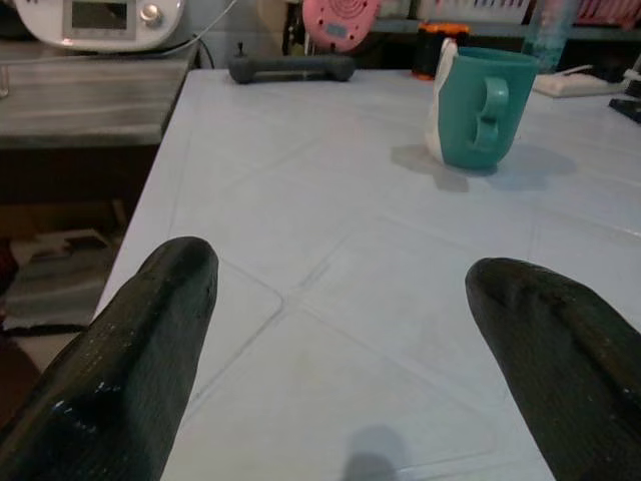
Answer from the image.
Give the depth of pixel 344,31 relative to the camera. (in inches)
26.3in.

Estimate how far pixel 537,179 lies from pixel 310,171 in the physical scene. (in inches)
7.8in.

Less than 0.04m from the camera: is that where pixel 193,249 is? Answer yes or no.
No.

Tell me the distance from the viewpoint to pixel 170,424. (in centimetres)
7.4cm.

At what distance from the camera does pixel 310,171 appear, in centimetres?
34.6cm.

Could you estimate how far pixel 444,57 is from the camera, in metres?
0.328m.

